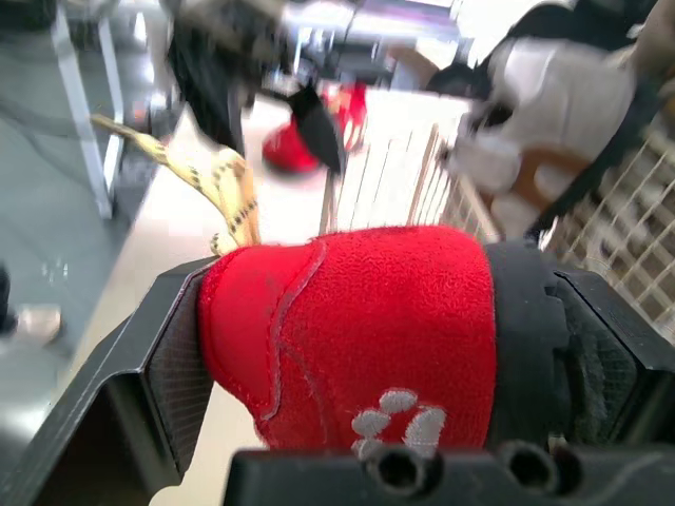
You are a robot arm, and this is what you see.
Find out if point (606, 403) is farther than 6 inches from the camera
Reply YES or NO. NO
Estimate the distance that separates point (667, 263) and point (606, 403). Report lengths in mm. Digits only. 167
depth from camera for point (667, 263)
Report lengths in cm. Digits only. 18.8
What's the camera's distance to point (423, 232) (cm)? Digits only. 8.2
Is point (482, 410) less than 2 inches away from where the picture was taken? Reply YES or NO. NO
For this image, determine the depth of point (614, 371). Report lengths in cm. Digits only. 6.4
